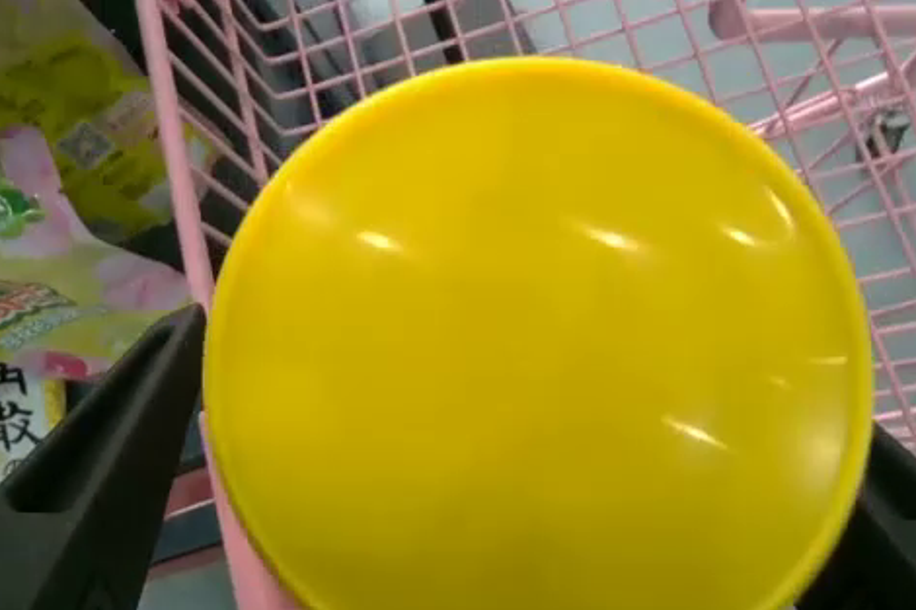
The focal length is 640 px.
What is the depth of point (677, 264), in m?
0.07
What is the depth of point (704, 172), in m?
0.06
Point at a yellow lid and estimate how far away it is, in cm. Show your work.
Pixel: (531, 359)
Opposite edges: (205, 341), (868, 341)
Apparent size = 868 - 205 = 663 px
True size ≈ 6.7 cm
Depth = focal length × true size / apparent size = 640 × 6.7 / 663 = 6.5 cm
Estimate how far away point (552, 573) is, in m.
0.06
